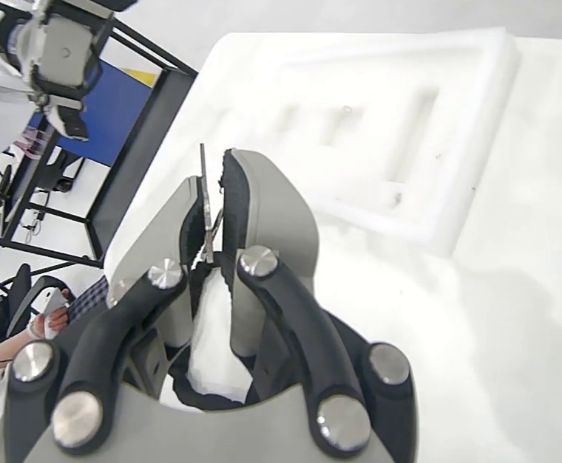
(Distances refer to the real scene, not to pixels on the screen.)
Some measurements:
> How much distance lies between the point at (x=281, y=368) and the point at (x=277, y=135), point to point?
42.1 cm.
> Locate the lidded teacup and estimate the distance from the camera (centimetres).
I can't spot any lidded teacup.
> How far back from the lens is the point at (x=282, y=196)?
10.4 cm.
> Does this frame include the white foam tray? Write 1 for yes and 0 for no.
1
